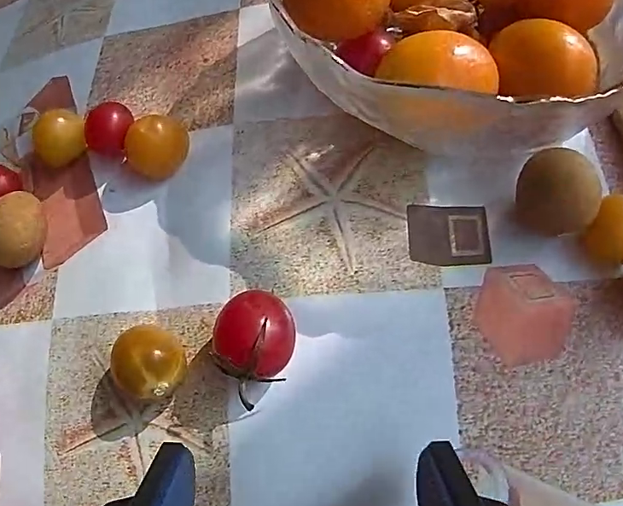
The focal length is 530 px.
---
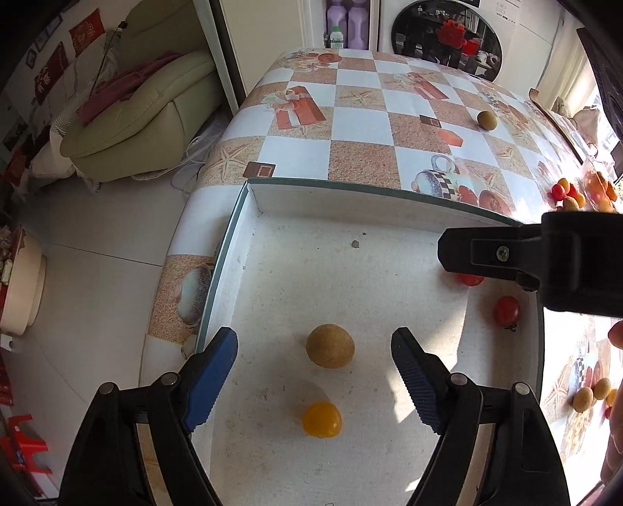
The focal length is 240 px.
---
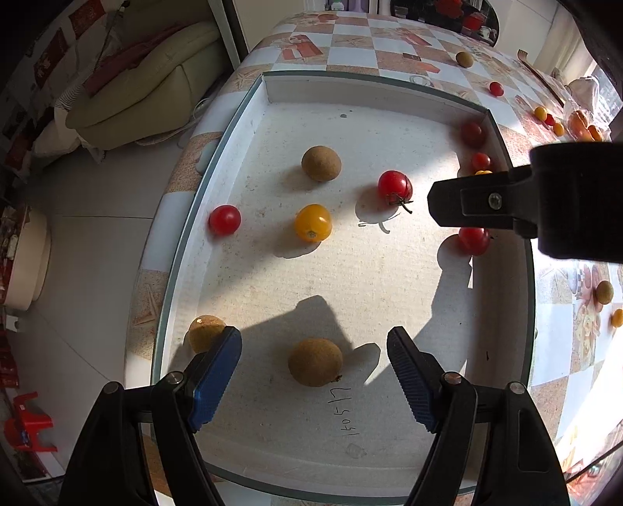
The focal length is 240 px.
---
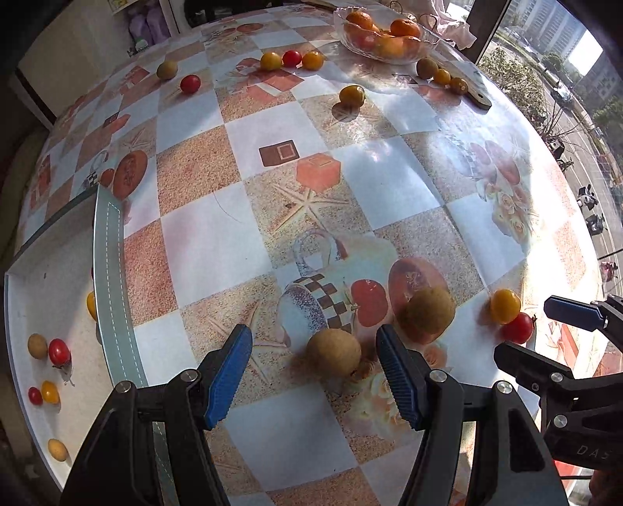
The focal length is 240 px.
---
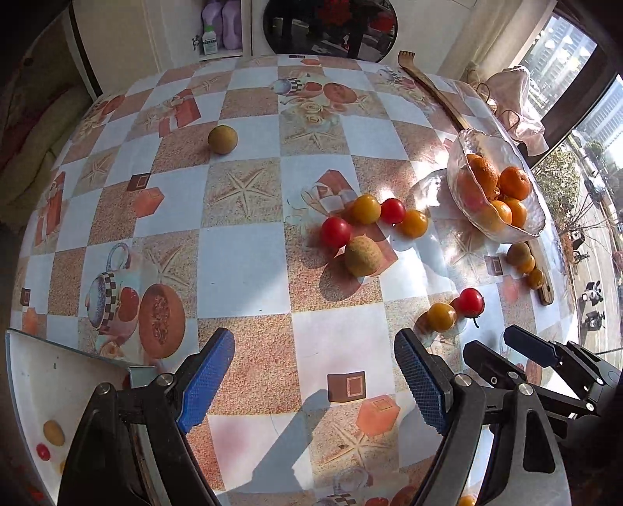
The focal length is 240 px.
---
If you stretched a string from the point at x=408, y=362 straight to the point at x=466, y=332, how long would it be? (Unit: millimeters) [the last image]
104 mm
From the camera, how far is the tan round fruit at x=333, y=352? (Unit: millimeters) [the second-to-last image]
104 mm
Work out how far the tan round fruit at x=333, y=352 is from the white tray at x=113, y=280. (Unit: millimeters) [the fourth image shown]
139 mm
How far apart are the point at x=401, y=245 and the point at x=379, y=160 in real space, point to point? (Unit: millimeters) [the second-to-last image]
65 mm
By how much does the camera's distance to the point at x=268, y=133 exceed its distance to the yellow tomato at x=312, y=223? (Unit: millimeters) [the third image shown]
47 mm
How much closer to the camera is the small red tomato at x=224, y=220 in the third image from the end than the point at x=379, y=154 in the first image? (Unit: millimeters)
29 mm
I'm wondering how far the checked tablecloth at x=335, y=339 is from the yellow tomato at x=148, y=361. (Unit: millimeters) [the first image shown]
52 mm
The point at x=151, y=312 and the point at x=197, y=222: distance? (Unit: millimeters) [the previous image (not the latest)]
67 mm
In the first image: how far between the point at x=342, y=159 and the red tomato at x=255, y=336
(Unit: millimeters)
71 mm
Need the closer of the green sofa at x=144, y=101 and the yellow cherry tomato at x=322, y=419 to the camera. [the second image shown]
The yellow cherry tomato
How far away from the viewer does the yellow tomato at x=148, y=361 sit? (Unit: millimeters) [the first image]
131 mm
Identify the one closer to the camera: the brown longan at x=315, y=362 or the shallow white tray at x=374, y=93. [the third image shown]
The brown longan
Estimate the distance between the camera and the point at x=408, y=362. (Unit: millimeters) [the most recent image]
96 mm
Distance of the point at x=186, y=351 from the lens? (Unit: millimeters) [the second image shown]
140 mm
